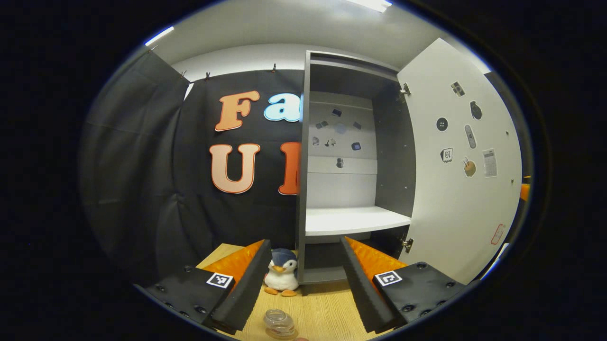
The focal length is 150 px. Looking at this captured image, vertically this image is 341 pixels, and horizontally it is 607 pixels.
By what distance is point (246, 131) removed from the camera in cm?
80.8

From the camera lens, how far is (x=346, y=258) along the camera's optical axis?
108mm

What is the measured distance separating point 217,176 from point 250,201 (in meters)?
0.259

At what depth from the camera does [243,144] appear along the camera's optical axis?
79.9cm

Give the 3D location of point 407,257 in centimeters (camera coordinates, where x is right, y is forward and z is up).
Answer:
(33.4, 31.8, -31.0)

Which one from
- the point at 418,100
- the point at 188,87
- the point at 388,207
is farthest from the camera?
the point at 188,87

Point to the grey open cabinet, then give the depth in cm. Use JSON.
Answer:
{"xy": [304, 190], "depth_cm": 33.6}

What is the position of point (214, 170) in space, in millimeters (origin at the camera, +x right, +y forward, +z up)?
(-512, 780, 9)

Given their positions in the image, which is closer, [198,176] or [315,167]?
[315,167]

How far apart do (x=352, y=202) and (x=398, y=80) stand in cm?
62.4

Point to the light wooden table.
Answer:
(327, 308)

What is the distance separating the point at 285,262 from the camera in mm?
382

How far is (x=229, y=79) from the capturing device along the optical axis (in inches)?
32.02

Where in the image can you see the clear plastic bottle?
[279,324]

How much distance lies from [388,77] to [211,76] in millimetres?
1201

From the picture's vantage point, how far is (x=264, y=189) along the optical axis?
79.3 cm

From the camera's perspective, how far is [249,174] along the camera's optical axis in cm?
79.3

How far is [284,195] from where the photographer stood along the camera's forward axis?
2.612 ft

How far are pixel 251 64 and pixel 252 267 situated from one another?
1307 mm

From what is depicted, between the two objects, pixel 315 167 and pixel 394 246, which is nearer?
pixel 394 246

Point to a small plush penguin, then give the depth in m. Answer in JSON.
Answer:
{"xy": [282, 276], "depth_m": 0.387}
